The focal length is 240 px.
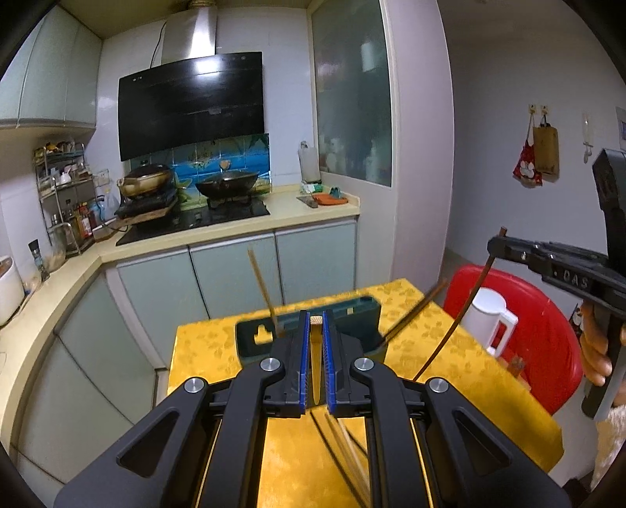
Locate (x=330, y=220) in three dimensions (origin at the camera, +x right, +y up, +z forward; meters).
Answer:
(0.079, 0.171, 1.056)

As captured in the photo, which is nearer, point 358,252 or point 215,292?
point 215,292

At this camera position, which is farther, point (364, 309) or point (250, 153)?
point (250, 153)

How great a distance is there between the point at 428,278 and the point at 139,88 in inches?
71.25

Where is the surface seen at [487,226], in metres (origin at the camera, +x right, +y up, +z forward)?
(1.540, 0.293, 1.708)

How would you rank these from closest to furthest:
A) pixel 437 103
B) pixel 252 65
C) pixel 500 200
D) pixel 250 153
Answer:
pixel 437 103 < pixel 252 65 < pixel 250 153 < pixel 500 200

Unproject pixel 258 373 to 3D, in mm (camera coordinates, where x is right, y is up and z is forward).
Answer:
(-18, -39, 74)

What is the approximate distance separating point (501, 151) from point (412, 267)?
147.5cm

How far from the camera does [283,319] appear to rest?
1.072 ft

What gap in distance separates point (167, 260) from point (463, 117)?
2.417 m

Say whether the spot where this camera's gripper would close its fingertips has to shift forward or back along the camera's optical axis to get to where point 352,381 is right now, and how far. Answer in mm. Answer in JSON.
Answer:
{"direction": "back", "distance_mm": 58}

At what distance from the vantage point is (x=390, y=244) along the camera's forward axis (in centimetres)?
90.2

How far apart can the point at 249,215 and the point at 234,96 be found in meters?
0.698

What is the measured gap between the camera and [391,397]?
0.200ft

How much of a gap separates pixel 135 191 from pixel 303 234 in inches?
32.05

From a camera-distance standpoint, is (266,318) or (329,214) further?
(329,214)

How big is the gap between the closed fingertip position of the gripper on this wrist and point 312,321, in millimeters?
17

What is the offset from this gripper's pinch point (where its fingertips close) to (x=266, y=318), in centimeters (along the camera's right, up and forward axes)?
(-6.6, -5.0, 20.4)

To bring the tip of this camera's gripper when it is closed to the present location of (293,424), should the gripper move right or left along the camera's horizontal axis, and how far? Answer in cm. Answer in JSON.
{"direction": "left", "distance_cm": 3.1}

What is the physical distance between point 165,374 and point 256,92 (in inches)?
65.76

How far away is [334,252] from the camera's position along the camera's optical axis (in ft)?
3.701

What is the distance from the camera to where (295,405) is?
6.5 centimetres

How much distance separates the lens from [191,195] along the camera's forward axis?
129.5 cm

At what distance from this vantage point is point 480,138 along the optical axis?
1.494 meters

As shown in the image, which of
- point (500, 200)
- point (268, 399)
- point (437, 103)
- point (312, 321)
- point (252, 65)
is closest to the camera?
point (268, 399)

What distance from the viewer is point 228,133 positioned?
3.658ft

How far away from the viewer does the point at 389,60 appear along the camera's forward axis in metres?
0.591
